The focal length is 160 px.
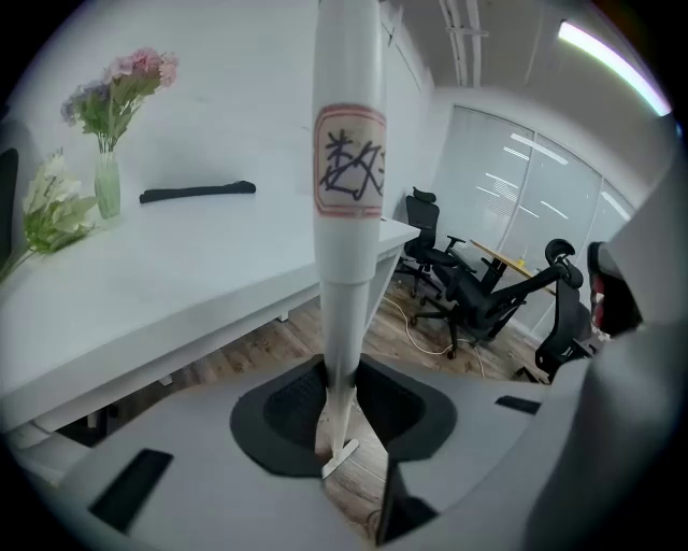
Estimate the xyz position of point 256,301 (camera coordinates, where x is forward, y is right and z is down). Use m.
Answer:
(0.098, -0.055, 0.017)

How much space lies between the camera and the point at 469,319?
2.962ft

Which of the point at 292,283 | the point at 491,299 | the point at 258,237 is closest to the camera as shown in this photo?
the point at 292,283

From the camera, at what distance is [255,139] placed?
1.491 ft

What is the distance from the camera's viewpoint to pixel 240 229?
163 millimetres

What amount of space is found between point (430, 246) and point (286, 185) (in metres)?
1.841

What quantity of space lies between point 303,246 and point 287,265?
4.2 cm

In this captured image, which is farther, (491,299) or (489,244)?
(489,244)

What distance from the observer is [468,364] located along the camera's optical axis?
0.983 metres

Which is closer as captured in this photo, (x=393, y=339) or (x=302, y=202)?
(x=302, y=202)

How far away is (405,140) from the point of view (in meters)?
1.280

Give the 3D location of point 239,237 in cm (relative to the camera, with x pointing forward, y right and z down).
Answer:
(14.5, -10.2, -3.9)

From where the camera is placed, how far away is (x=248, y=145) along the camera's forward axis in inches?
17.76

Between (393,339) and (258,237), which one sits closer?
(258,237)

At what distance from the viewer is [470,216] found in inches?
66.22

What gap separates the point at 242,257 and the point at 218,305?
47mm

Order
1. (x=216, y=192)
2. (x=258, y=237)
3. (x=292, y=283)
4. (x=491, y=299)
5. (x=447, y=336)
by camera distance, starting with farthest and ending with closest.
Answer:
(x=447, y=336)
(x=491, y=299)
(x=216, y=192)
(x=258, y=237)
(x=292, y=283)

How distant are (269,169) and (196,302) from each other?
27.85 inches

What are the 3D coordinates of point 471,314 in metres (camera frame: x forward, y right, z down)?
(0.885, 0.854, 0.255)

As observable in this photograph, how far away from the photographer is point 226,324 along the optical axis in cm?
8.4

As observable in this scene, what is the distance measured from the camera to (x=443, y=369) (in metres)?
0.915

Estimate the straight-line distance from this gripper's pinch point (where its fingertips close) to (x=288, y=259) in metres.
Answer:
0.084

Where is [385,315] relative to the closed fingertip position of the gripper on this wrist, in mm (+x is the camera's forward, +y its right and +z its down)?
(1194, 359, 279)

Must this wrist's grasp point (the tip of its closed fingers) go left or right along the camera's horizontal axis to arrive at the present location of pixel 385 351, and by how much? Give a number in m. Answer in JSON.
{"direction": "right", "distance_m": 0.280}

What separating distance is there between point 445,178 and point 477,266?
121.4 cm

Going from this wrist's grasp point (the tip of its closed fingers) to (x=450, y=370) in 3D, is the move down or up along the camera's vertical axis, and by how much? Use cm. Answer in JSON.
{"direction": "down", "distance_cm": 61.2}
